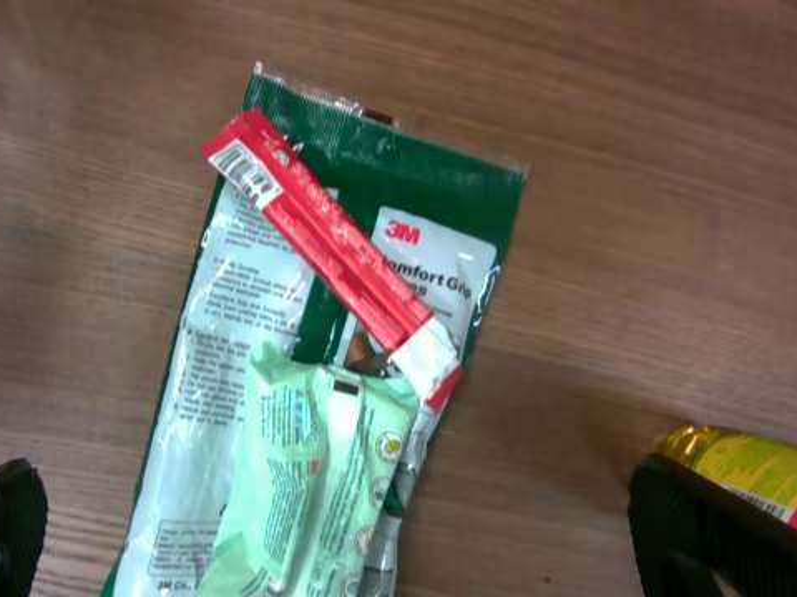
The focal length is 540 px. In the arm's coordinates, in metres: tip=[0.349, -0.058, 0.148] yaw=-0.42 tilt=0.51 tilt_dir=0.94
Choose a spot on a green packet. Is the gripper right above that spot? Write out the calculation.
Green packet: at (327, 415)
Where the gripper would land: (312, 395)
Gap right in the picture: about 0.007 m
Gap up in the picture: about -0.008 m
Picture right, in the arm's axes = (cos(yaw), sin(yaw)) = (cos(-0.42), sin(-0.42)) = (0.913, -0.408)
Picture up, in the arm's axes = (-sin(yaw), cos(yaw)) = (0.408, 0.913)
Move = gap right * picture right + gap up * picture up = 0.007 * (0.913, -0.408) + (-0.008) * (0.408, 0.913) = (0.003, -0.010) m
Target = tip + move = (0.349, -0.058) + (0.003, -0.010) = (0.352, -0.068) m
Distance to move = sqrt(0.003^2 + (-0.010)^2) = 0.010 m
Lined up (within 0.02 m)? 0.010 < 0.02, so yes
